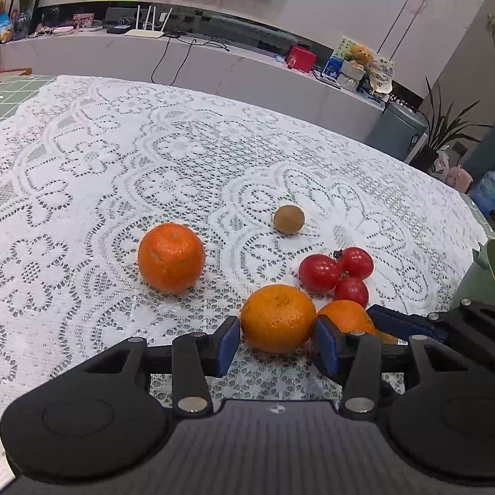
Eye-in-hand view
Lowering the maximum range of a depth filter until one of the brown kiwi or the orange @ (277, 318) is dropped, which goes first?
The brown kiwi.
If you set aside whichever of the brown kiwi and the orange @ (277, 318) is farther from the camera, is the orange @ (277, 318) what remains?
Yes.
